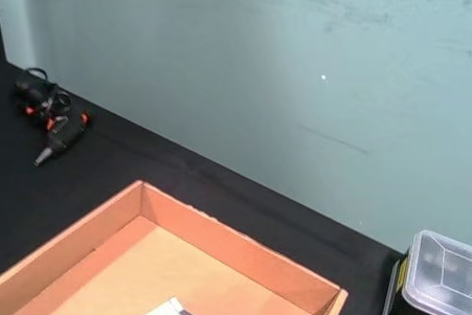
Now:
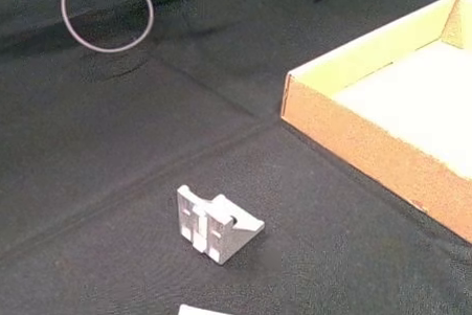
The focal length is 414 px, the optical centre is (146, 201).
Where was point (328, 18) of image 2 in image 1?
[45, 189]
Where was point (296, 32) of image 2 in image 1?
[9, 211]
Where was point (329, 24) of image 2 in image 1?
[45, 197]
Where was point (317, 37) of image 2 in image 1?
[29, 216]
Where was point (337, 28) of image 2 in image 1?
[52, 203]
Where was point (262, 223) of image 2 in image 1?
out of view
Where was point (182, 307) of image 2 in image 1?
out of view
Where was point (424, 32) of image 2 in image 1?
[120, 216]
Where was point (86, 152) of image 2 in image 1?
out of view
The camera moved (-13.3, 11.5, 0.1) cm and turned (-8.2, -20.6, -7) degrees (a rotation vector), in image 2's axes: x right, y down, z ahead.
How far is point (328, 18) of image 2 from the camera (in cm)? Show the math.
Same point in image 1: (45, 189)
Lens distortion: small
With the camera's turn undone = (45, 189) rotated by (8.2, 20.6, 7) degrees = (201, 126)
Disparity in x = 201 - 328 = -127 px
Pixels from centre = 201 - 146 = 55 px
Depth = (focal length * move right - pixels from centre * move ahead) / disparity = (414 * (-13.3) - 55 * 0.1) / (-127) = (-5506.2 - 5.5) / (-127) = -5511.7 / (-127) = 43.4 cm
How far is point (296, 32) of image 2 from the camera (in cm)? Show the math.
Same point in image 1: (9, 211)
Lens distortion: small
With the camera's turn undone = (9, 211) rotated by (8.2, 20.6, 7) degrees = (165, 145)
Disparity in x = 165 - 296 = -131 px
Pixels from centre = 165 - 146 = 19 px
Depth = (focal length * move right - pixels from centre * move ahead) / disparity = (414 * (-13.3) - 19 * 0.1) / (-131) = (-5506.2 - 1.9) / (-131) = -5508.1 / (-131) = 42.0 cm
